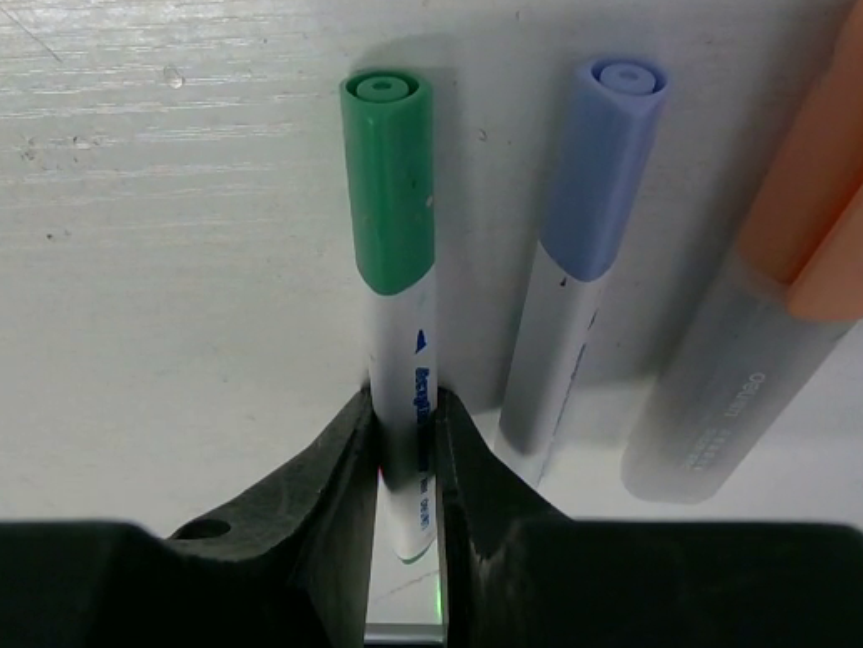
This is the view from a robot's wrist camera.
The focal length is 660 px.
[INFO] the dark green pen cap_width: 0.4 inches
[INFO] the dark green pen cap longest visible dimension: 1.3 inches
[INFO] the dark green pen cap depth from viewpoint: 3.2 inches
